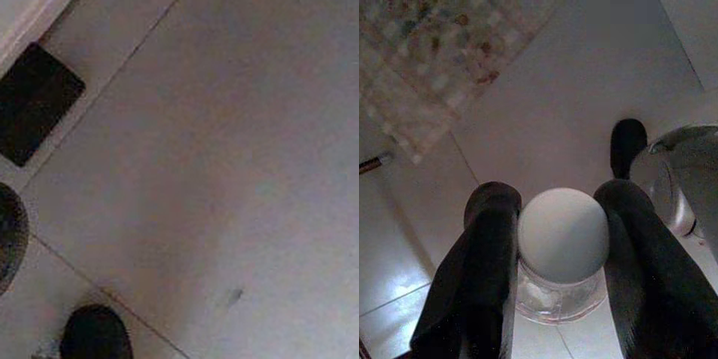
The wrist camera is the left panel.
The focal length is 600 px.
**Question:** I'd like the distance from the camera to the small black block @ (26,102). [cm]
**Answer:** 61.3

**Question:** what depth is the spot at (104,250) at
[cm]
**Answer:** 67.3

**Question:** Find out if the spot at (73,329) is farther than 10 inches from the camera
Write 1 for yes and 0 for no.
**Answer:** 1

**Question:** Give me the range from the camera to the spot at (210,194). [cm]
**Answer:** 68.3

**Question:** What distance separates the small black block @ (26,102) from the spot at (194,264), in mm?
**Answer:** 258

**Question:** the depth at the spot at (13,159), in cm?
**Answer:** 64.0

